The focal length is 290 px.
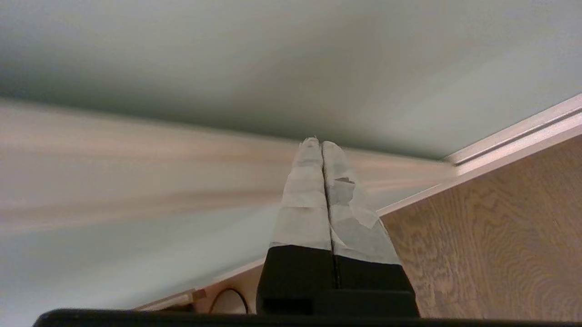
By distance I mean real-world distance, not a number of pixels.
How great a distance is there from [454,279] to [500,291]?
0.087 metres

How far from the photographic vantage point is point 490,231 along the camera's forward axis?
24.51 inches

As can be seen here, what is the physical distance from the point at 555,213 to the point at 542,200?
0.105 feet

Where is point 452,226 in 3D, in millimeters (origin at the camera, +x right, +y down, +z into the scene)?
(358, 141, 657)

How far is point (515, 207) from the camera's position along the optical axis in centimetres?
61.4

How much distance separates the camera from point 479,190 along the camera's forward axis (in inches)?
25.17

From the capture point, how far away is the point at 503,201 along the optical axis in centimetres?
62.2

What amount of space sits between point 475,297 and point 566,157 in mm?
343

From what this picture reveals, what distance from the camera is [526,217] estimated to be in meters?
0.603

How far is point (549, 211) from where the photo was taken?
1.923 feet

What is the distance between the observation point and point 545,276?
57.3 centimetres

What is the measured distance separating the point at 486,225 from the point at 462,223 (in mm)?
46

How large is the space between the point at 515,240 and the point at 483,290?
0.421ft

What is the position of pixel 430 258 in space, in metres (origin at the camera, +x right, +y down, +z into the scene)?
(0.317, 0.219, 0.672)

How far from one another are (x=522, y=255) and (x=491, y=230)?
71 millimetres

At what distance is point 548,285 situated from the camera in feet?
1.866

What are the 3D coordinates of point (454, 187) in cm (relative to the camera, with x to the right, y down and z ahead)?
(36.4, 5.4, 66.1)

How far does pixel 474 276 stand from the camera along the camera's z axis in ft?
2.063
